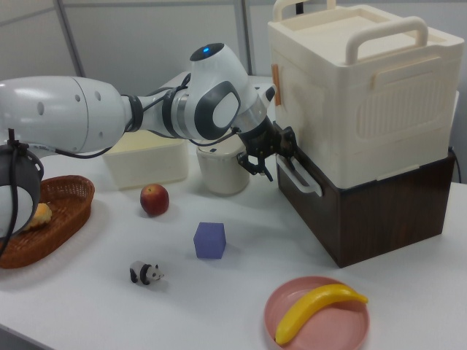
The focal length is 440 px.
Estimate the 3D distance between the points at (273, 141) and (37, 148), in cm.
51.5
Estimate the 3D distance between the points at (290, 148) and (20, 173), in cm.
60.9
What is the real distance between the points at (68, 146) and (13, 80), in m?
0.105
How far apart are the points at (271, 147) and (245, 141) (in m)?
0.065
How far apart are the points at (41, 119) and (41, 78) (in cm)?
6.5
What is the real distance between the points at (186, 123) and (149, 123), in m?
0.086
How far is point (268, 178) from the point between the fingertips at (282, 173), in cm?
3.6
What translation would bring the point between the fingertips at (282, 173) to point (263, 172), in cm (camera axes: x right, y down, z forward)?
-4.4, -0.2, -2.9
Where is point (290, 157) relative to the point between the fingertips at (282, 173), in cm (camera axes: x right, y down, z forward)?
1.5, -3.6, -4.2
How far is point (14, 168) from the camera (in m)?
0.513
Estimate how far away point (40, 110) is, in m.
0.552
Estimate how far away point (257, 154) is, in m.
0.968
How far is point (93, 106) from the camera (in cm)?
59.7
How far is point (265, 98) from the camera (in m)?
0.899
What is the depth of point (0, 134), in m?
0.538
